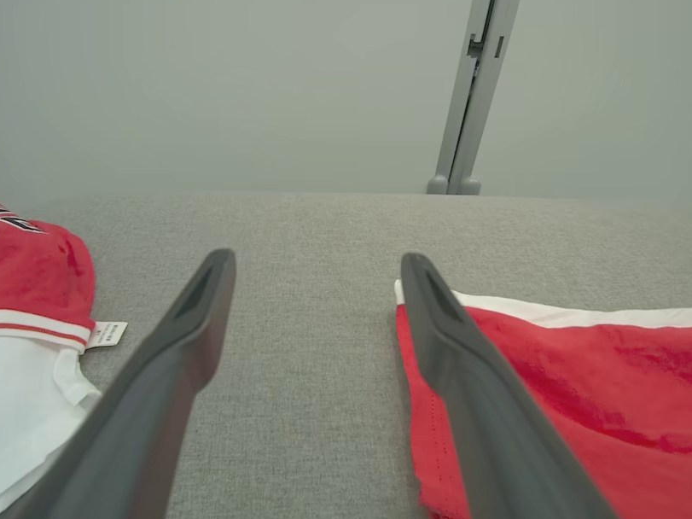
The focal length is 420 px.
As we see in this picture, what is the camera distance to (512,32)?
0.695 m

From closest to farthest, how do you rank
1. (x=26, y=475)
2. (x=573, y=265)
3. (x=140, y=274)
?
(x=26, y=475), (x=140, y=274), (x=573, y=265)

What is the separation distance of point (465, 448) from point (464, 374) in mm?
12

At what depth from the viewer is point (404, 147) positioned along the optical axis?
2.608ft

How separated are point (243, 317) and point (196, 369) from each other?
21.7 cm

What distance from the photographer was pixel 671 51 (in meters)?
0.737

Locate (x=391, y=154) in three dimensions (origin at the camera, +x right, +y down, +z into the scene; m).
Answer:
(0.084, -0.201, 0.802)

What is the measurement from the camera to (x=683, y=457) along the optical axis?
213mm

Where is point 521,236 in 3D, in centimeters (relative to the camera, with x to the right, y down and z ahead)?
(16.6, -2.3, 41.4)

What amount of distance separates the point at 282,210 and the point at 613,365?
0.298m

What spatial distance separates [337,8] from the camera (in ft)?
2.109

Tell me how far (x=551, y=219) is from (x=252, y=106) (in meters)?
0.514

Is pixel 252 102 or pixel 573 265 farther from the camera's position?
pixel 252 102

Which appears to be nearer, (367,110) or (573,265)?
(573,265)

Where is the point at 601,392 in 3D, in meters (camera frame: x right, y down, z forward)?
(0.138, 0.072, 0.239)

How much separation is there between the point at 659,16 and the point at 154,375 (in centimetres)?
94.0

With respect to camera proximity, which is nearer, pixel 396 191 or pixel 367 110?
pixel 367 110

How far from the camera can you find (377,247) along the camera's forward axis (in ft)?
1.227

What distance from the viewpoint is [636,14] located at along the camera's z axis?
27.45 inches

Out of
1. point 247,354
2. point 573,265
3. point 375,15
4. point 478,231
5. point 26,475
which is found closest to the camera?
point 26,475

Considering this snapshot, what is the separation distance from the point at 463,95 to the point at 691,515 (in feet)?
2.284

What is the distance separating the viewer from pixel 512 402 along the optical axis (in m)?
0.070

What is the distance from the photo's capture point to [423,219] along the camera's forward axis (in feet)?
1.409
